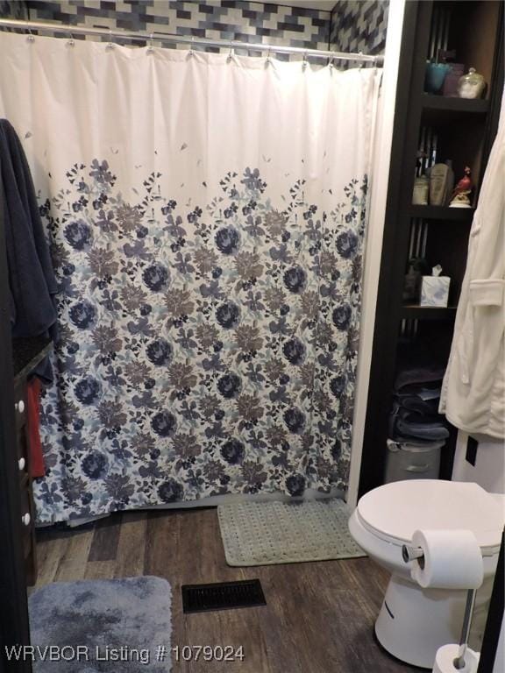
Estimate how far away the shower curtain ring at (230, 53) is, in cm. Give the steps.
Edge pixels: (229, 40), (229, 63)
Real size ≈ 9.0 cm
Apparent size = 63 - 40 = 23 px
Focal length ≈ 480 px
Depth = focal length · real size / apparent size = 480 · 9.0 / 23 = 187.8 cm
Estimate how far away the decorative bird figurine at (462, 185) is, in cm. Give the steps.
Edge pixels: (466, 166), (462, 208)
Real size ≈ 16.9 cm
Apparent size = √((466 - 462)² + (208 - 166)²) = 42 px
Depth = focal length · real size / apparent size = 480 · 16.9 / 42 = 193.1 cm
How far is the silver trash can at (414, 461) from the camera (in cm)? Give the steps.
Edge pixels: (385, 461), (440, 461)
Real size ≈ 24.3 cm
Apparent size = 440 - 385 = 55 px
Depth = focal length · real size / apparent size = 480 · 24.3 / 55 = 212.1 cm
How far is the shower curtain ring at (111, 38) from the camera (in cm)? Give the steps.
Edge pixels: (112, 29), (110, 48)
Real size ≈ 7.2 cm
Apparent size = √((112 - 110)² + (48 - 29)²) = 19 px
Depth = focal length · real size / apparent size = 480 · 7.2 / 19 = 181.9 cm
